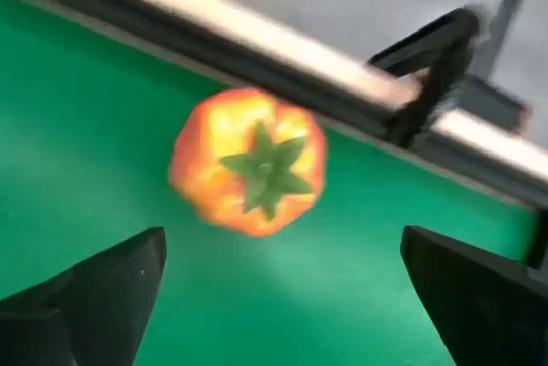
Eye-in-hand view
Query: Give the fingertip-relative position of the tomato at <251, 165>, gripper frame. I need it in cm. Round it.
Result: left: 1 / up: 1 / forward: 5
